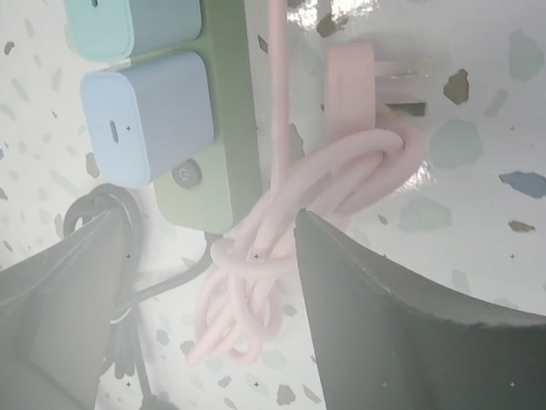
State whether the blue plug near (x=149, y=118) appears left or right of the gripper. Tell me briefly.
Left, that's it.
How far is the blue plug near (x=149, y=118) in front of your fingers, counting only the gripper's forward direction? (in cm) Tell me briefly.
Roughly 2.5 centimetres ahead of the tips.
